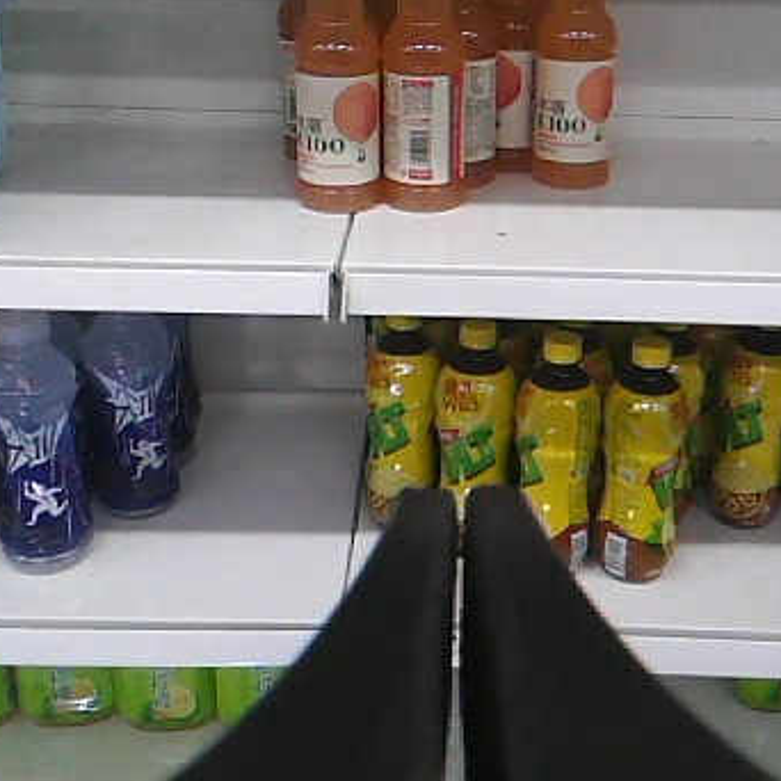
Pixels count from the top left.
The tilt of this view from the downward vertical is 60°.
